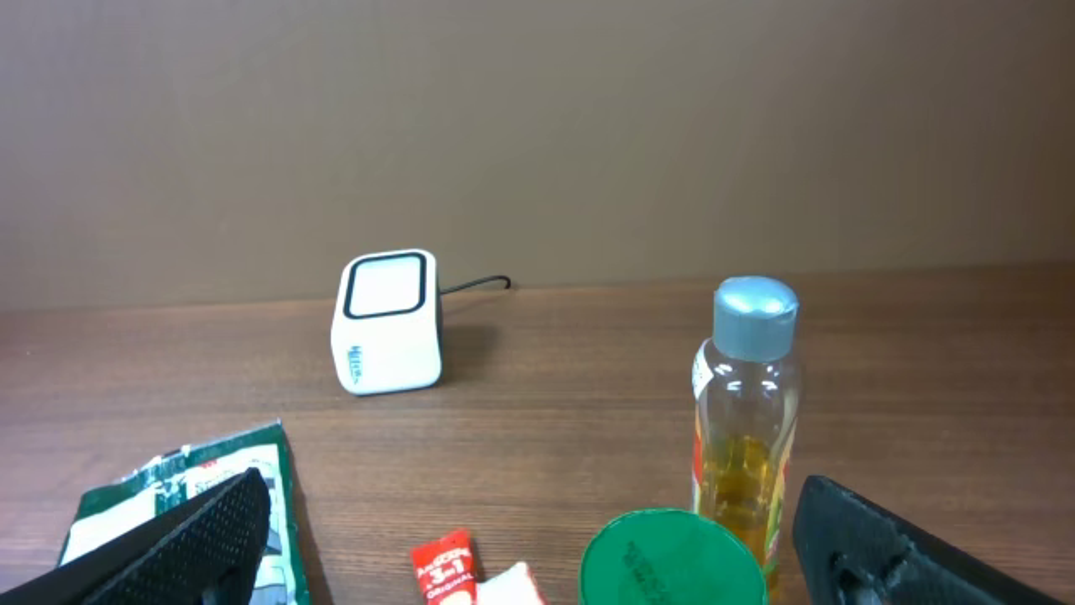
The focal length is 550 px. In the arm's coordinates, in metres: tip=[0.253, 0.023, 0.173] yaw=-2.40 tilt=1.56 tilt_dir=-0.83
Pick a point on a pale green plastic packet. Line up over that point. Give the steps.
Pale green plastic packet: pixel (180, 473)
Where the gripper would land: below the image
Offset right in the image ~ -0.272 m
Offset up in the image ~ 0.223 m
Image right, in the arm's axes = (cos(yaw), sin(yaw)) = (cos(-2.40), sin(-2.40)) = (-0.737, -0.675)
Image up, in the arm's axes = (-sin(yaw), cos(yaw)) = (0.675, -0.737)
Move = offset right * image right + offset up * image up = -0.272 * (-0.737, -0.675) + 0.223 * (0.675, -0.737) = (0.351, 0.019) m
New position = tip + move = (0.253, 0.023) + (0.351, 0.019) = (0.604, 0.042) m
Length of the move = sqrt(0.351**2 + 0.019**2) = 0.352 m
Lined up before moving (within 0.02 m)? 0.352 >= 0.02, so no
